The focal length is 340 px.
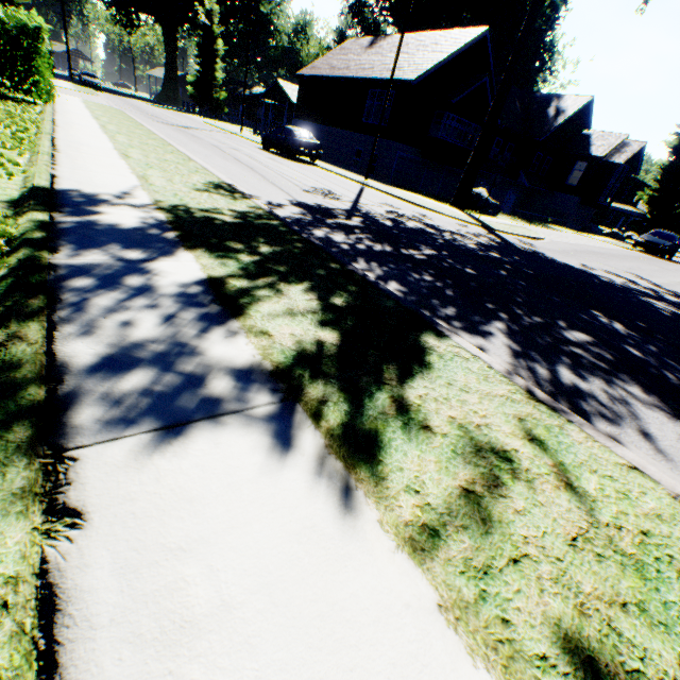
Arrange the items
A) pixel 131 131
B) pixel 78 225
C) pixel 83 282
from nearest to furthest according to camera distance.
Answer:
1. pixel 83 282
2. pixel 78 225
3. pixel 131 131

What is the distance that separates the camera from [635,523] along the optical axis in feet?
6.22

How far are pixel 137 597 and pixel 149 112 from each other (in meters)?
35.8

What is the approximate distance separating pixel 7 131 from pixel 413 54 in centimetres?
2613

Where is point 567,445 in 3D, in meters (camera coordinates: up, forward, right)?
(-0.73, 2.36, 1.58)

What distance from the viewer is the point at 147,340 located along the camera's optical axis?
7.41 feet

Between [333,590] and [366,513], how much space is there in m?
0.36

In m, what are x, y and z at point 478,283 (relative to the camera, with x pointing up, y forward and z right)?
(1.00, 5.98, 2.44)

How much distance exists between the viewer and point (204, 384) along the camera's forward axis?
2035mm

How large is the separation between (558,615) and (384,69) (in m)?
31.0

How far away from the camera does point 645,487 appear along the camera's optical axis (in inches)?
85.8

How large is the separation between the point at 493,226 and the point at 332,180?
24.1 ft

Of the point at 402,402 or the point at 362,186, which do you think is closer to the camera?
the point at 402,402

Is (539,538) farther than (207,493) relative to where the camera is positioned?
Yes

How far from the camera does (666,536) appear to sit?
1869mm

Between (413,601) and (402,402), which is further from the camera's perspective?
(402,402)

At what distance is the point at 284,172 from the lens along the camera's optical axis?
13.5 m

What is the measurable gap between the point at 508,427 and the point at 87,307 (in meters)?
3.09

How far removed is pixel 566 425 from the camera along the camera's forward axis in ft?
8.45

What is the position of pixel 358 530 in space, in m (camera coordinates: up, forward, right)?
(-0.83, 1.48, 0.08)

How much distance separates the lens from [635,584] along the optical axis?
5.15 feet

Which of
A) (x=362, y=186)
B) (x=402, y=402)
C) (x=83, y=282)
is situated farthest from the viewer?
(x=362, y=186)

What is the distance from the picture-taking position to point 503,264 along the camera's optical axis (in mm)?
7992
